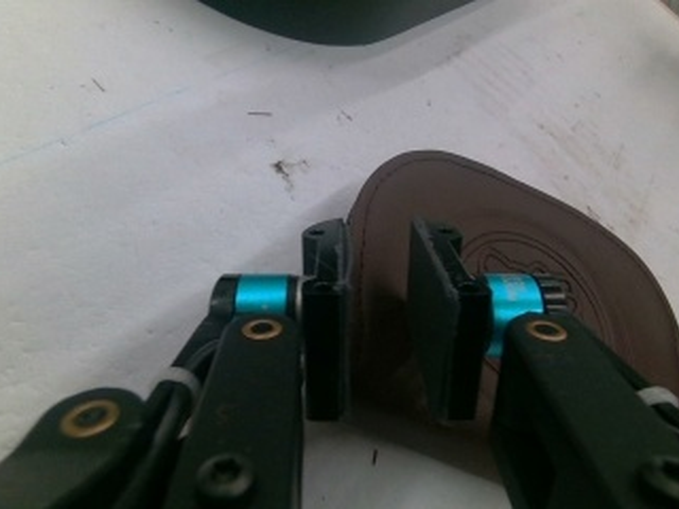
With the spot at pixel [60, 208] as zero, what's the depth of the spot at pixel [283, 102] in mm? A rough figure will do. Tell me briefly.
The spot at pixel [283, 102] sits 50 mm further back.
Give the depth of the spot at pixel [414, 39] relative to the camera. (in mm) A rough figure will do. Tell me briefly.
Roughly 220 mm.
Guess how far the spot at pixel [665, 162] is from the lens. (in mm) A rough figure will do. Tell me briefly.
Somewhere near 267 mm.
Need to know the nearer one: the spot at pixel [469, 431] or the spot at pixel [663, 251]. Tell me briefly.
The spot at pixel [469, 431] is nearer.
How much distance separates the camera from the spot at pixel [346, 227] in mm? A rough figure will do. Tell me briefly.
I'd say 100 mm.
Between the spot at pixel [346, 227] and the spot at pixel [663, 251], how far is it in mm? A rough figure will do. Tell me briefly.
About 193 mm apart.
